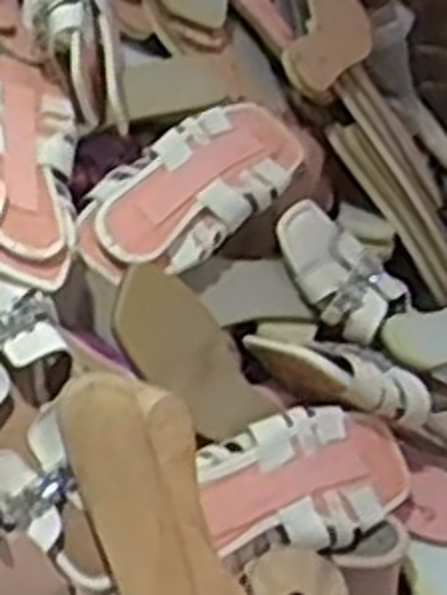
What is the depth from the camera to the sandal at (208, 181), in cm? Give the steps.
Edges: (96, 271), (280, 118)
Actual span parallel to the image plane ≈ 19.7 cm
Span in pixels = √((280 - 96)² + (271 - 118)²) = 239 px
Focal length ≈ 1110 px
Distance = focal length × actual span / span in pixels = 1110 × 19.7 / 239 = 91.5 cm
